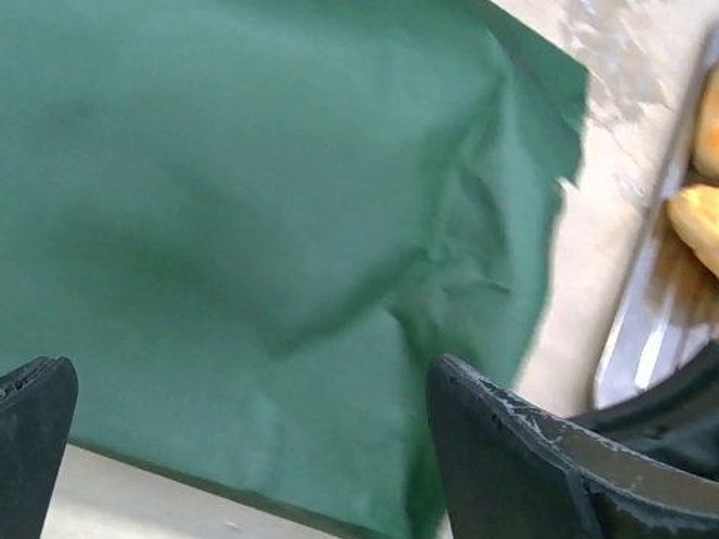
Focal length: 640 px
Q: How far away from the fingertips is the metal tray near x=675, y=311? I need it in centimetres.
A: 38.7
